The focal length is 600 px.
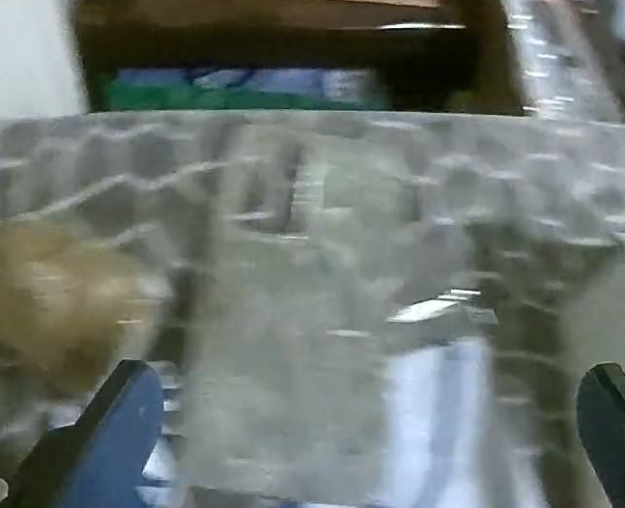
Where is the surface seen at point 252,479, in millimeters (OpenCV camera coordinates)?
(-23, 82, 205)

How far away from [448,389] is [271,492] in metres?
0.08

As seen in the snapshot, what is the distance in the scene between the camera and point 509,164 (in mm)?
287

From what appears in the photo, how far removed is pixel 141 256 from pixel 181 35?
1.298 feet

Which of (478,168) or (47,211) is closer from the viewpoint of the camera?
(47,211)

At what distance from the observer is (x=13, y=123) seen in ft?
0.88

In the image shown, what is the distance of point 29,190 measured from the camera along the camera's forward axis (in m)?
0.25

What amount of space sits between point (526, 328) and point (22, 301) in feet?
0.68

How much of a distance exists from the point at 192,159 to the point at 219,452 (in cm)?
13.2

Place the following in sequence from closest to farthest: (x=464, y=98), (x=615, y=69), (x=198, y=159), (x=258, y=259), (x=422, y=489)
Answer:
(x=422, y=489), (x=258, y=259), (x=198, y=159), (x=615, y=69), (x=464, y=98)

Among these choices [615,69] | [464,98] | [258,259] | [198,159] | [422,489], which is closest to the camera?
[422,489]

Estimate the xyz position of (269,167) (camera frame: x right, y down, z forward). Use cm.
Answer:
(-2.0, -3.9, 27.1)

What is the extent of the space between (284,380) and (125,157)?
0.13 meters

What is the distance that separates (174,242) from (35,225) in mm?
60

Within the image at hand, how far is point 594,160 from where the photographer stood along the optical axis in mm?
298

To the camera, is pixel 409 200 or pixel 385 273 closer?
pixel 385 273

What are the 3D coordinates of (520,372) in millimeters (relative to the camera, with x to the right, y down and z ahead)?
(87, 51, 240)

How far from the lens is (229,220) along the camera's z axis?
25.7 centimetres

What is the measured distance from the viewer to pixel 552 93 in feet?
1.74

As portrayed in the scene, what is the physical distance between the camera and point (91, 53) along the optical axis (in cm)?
57.1

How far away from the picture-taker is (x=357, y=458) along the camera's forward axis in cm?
21.6

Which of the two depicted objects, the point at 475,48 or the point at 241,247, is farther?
the point at 475,48

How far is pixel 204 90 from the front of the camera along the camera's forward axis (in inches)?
24.62
